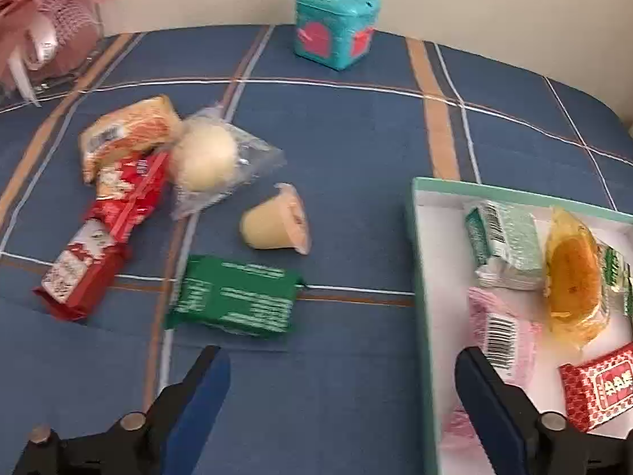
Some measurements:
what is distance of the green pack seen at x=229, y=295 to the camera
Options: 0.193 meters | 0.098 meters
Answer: 0.193 meters
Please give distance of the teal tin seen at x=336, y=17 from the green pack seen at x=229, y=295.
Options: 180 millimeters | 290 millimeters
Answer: 290 millimeters
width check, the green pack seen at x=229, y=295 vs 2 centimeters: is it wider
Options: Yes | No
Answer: Yes
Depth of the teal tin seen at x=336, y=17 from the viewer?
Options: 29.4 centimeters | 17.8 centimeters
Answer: 29.4 centimeters
